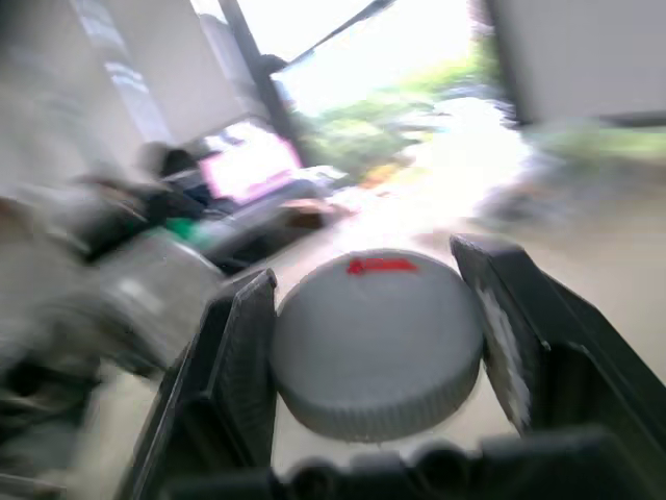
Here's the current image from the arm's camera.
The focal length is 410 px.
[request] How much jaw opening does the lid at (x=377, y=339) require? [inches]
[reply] Approximately 1.7in.
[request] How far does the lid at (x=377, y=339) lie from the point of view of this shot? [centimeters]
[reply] Its depth is about 8.2cm.
